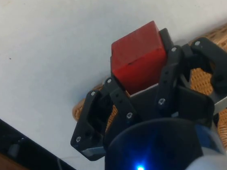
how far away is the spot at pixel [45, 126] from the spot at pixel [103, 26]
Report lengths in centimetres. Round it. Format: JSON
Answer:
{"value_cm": 33}
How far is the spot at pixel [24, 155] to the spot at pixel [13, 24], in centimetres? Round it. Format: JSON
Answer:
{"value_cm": 148}
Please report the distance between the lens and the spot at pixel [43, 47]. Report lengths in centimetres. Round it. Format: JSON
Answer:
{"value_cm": 46}
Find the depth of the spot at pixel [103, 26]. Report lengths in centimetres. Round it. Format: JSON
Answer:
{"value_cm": 42}
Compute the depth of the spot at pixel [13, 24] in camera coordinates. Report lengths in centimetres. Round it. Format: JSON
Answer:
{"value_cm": 42}
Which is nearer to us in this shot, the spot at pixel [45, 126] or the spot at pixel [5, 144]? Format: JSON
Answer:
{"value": "spot at pixel [45, 126]"}
